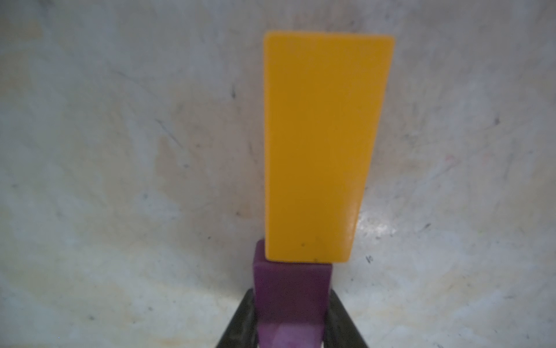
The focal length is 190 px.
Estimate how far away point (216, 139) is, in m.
0.062
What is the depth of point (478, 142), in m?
0.062
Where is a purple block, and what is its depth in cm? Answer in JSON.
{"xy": [292, 286], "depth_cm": 7.0}
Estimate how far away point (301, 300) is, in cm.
7.3
